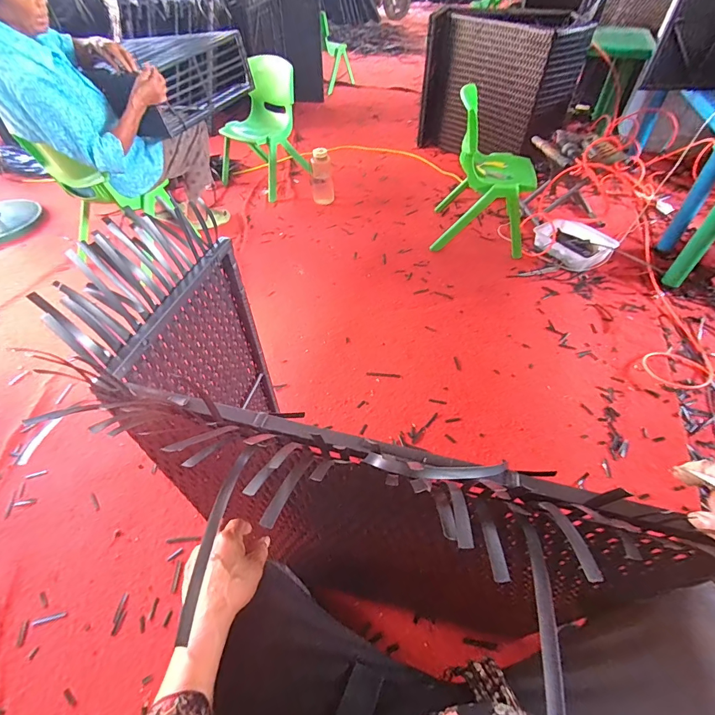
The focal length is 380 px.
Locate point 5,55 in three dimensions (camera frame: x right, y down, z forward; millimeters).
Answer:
(-934, -802, 1006)

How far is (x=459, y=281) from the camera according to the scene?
5.040 ft

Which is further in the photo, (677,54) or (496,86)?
(496,86)

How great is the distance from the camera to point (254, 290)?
149.0 centimetres

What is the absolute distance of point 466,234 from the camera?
178.8 cm

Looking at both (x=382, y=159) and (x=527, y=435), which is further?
(x=382, y=159)

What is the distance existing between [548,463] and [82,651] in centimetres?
110.5

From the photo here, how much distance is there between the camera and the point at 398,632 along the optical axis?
76.0 centimetres

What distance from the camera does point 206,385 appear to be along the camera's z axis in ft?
2.014

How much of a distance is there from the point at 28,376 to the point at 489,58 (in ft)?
8.748

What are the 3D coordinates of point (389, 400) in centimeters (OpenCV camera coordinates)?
(9.7, 13.0, 113.6)

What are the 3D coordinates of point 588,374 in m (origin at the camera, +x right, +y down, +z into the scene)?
(0.737, 0.055, 1.208)

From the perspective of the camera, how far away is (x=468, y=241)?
5.719 ft

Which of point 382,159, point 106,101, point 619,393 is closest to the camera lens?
point 619,393

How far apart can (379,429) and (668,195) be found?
215.8cm

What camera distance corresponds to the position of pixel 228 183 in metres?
2.178

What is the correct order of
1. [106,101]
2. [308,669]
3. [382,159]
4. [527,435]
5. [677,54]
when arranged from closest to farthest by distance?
1. [308,669]
2. [527,435]
3. [106,101]
4. [677,54]
5. [382,159]

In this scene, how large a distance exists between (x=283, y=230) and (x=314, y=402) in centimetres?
104.6

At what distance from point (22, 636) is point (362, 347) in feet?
3.437

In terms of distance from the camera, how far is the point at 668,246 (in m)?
1.823

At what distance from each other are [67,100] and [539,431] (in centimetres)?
165.5

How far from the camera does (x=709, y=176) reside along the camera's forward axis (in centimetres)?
167.8

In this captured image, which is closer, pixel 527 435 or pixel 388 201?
pixel 527 435
